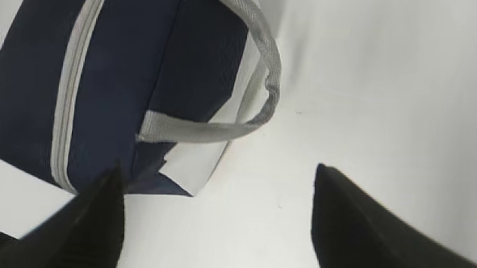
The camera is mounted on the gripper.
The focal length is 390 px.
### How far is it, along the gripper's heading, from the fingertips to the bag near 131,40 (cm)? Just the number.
15.1

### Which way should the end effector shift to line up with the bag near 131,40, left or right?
left

